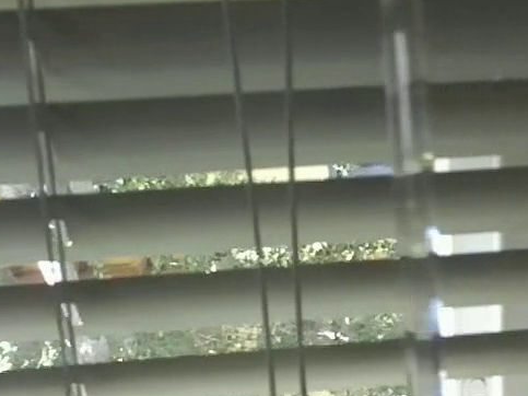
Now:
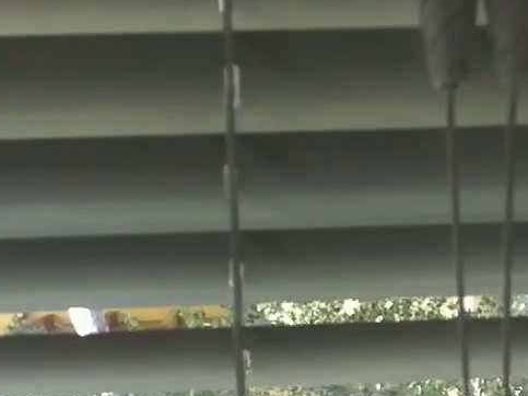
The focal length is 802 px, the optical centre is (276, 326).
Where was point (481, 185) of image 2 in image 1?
[273, 53]
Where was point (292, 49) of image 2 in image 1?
out of view
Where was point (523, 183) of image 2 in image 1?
[312, 50]
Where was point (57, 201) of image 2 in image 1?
out of view
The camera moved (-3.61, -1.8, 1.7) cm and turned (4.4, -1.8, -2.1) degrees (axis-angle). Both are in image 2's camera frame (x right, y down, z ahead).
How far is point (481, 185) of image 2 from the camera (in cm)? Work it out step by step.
Same point in image 1: (273, 53)
Lens distortion: small
Without the rotation = (273, 53) rotated by (-4.4, 1.8, 2.1) degrees = (307, 120)
Shift in x = 307 − 481 = -174 px
Pixels from centre = 307 − 276 = 31 px
Depth = (focal length × move right − pixels from centre × move ahead) ÷ shift = (802 × (-3.61) − 31 × 1.7) ÷ (-174) = (-2895.22 − 52.7) ÷ (-174) = -2947.92 ÷ (-174) = 16.9 cm
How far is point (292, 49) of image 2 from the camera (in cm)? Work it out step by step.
Same point in image 1: out of view, so can't triangulate
Estimated depth ≈ 16.1 cm
